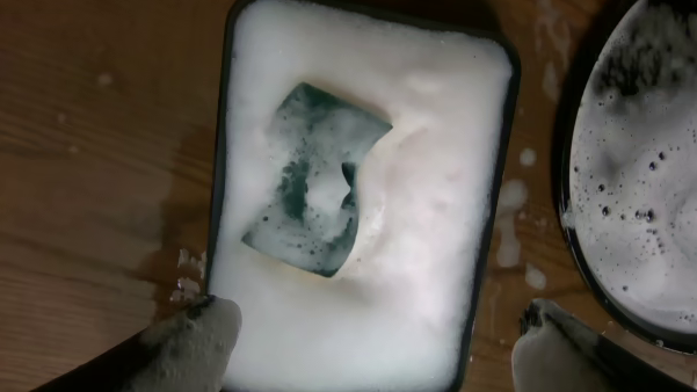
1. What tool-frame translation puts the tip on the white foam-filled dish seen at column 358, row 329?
10 millimeters to the left, then 138 millimeters down, then 123 millimeters forward
